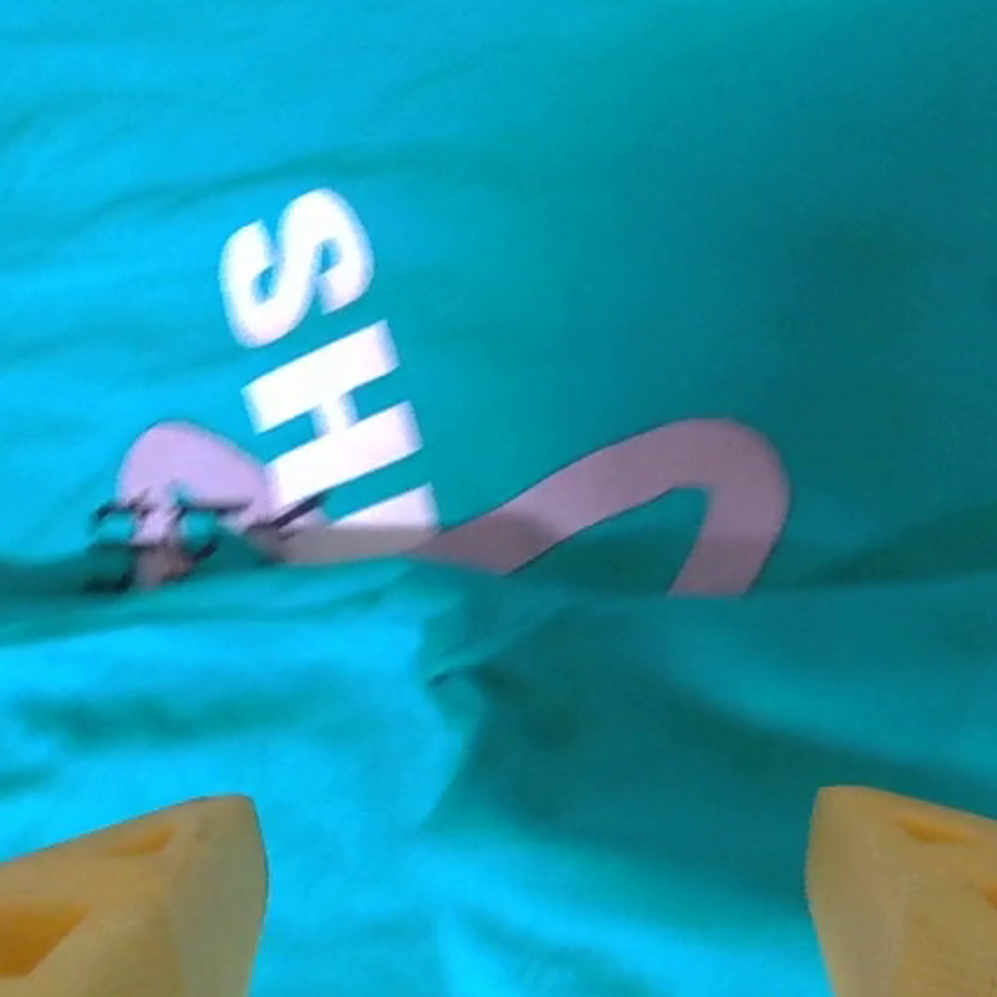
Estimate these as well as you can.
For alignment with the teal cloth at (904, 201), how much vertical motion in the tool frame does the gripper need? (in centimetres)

up 5.2 cm

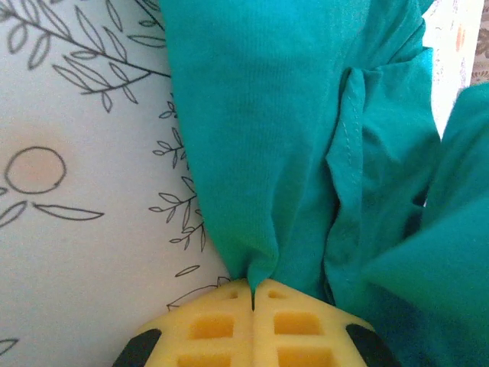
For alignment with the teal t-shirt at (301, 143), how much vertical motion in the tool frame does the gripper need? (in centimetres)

up 5.0 cm

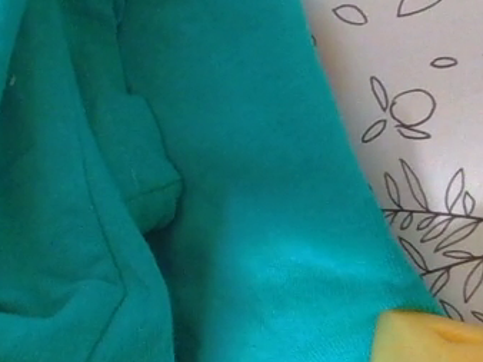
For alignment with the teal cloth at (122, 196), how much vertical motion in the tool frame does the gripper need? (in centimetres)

up 1.4 cm

